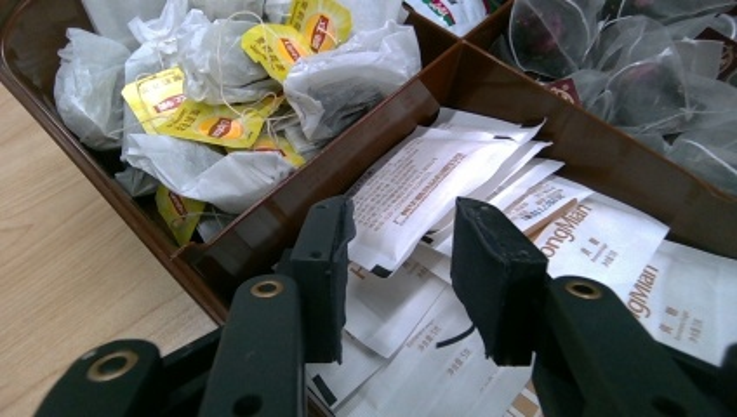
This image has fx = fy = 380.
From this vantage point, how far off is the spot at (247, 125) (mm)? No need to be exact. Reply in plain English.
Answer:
The spot at (247, 125) appears at a camera distance of 140 millimetres.
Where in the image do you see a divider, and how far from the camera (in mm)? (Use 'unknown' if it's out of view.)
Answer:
(348, 164), 130 millimetres
